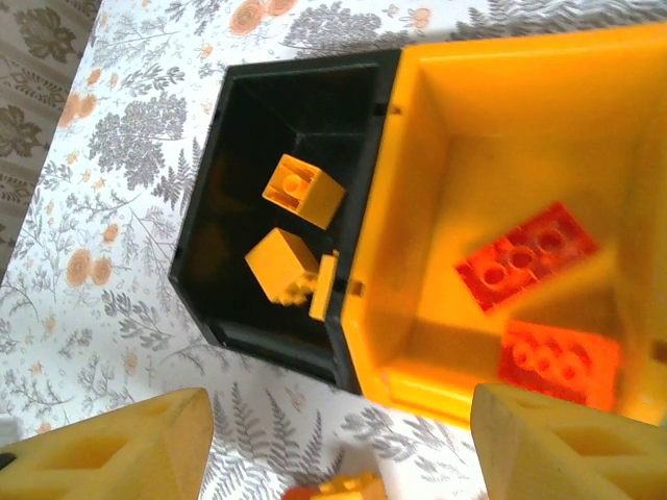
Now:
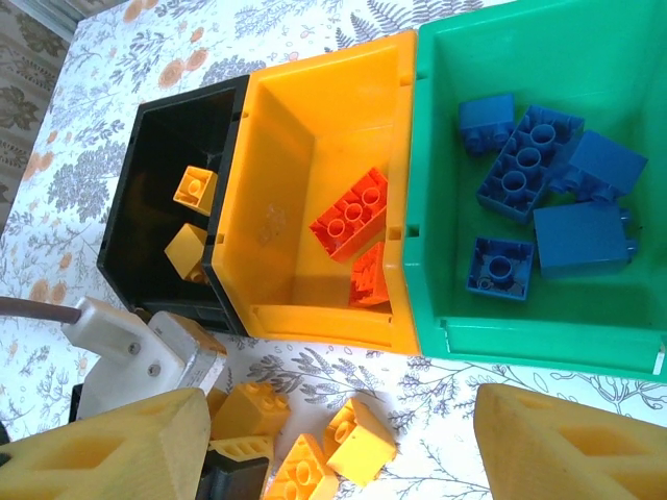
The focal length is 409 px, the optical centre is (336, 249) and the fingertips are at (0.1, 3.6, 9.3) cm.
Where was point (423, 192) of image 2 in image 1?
out of view
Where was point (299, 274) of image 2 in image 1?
[422, 317]
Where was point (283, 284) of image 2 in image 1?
[405, 332]
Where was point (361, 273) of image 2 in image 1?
[526, 344]
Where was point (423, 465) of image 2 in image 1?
out of view
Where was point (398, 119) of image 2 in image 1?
out of view
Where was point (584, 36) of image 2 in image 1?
out of view
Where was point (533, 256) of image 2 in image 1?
out of view
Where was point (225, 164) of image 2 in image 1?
[363, 175]
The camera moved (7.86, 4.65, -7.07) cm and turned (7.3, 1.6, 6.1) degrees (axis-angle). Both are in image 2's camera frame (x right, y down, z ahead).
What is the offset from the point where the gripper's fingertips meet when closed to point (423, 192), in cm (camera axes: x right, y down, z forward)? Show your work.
Match in image 1: out of view, so can't triangulate
Depth ~ 19.7 cm
Right of the camera = (x - centre x) * depth / focal length = (423 - 336) * 19.7 / 409 = 4.2 cm
Down from the camera = (y - centre y) * depth / focal length = (192 - 249) * 19.7 / 409 = -2.7 cm
From the fingertips = (right, down, depth) - fingertips = (4.2, -2.7, 19.7) - (0.1, 3.6, 9.3) = (4.1, -6.3, 10.4) cm
Is that point where the fingertips would close? no
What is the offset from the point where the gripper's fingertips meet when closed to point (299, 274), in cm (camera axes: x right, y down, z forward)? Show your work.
Match in image 1: (422, 317)
Lens distortion: small
Corrected for the turn = (422, 317) rotated by (-7.3, -1.6, -6.1) degrees = (422, 362)
Disparity in x = 422 - 299 = 123 px
Pixels from centre = 422 - 336 = 86 px
Depth = (focal length * move right - pixels from centre * move ahead) / disparity = (409 * 7.86 - 86 * (-7.07)) / 123 = (3214.74 - (-608.02)) / 123 = 3822.76 / 123 = 31.1 cm
Right of the camera = (x - centre x) * depth / focal length = (299 - 336) * 31.1 / 409 = -2.8 cm
Down from the camera = (y - centre y) * depth / focal length = (274 - 249) * 31.1 / 409 = 1.9 cm
From the fingertips = (right, down, depth) - fingertips = (-2.8, 1.9, 31.1) - (0.1, 3.6, 9.3) = (-2.9, -1.7, 21.8) cm
Is that point where the fingertips would close? no
